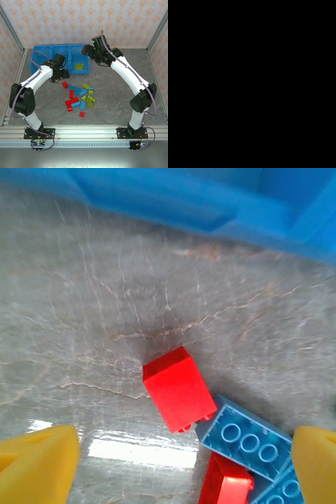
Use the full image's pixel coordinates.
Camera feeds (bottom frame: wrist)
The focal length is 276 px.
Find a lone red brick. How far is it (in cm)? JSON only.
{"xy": [178, 388], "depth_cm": 16.2}
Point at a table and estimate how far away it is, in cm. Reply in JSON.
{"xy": [67, 308], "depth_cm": 17.6}
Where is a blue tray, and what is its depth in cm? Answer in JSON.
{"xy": [171, 199], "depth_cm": 12.4}
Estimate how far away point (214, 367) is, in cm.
19.6
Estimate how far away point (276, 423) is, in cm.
21.0
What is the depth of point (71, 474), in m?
0.090
